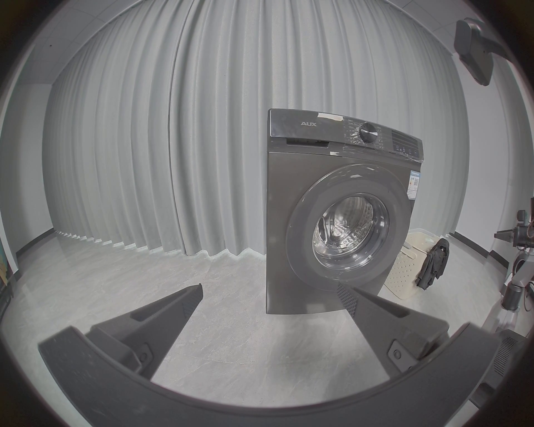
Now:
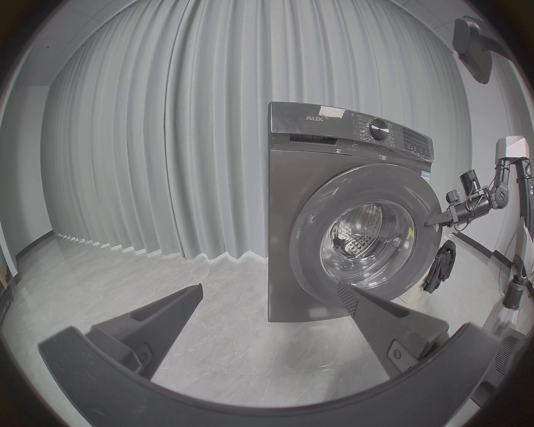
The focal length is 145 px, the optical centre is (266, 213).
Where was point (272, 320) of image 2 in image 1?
[270, 312]
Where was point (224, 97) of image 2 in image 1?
[226, 100]
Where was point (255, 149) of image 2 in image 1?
[255, 150]
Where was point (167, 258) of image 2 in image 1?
[169, 254]
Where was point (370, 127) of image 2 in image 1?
[360, 130]
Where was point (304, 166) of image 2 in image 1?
[299, 166]
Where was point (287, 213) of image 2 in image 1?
[284, 208]
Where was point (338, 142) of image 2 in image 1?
[330, 144]
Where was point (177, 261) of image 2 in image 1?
[178, 258]
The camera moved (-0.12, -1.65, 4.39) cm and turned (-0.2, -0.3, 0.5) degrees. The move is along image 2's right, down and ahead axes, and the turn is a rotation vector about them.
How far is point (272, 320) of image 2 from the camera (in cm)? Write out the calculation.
Match in image 1: (270, 312)
Lens distortion: too large to triangulate
Depth by eye ≈ 56.2 cm
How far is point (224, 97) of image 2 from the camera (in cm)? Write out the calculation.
Match in image 1: (226, 100)
Lens distortion: too large to triangulate
Depth by eye ≈ 67.1 cm
